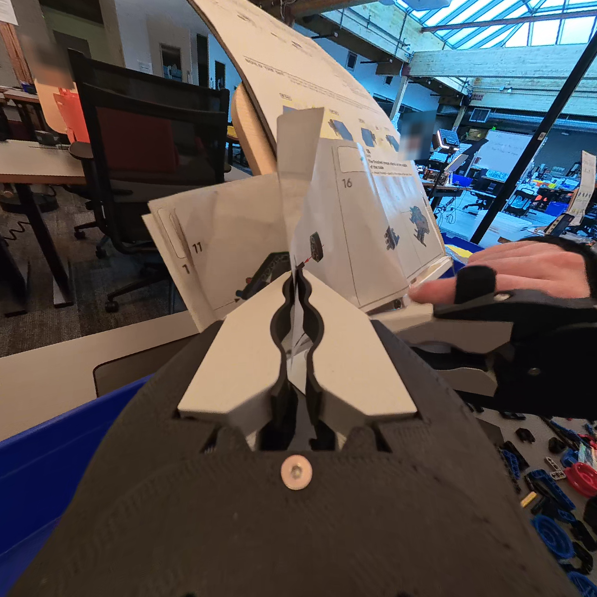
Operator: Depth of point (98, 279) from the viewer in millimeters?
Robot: 1610
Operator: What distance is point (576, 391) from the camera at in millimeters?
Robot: 144
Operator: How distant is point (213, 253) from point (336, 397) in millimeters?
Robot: 125
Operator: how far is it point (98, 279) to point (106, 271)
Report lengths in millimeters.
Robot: 85
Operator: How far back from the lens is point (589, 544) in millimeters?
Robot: 251
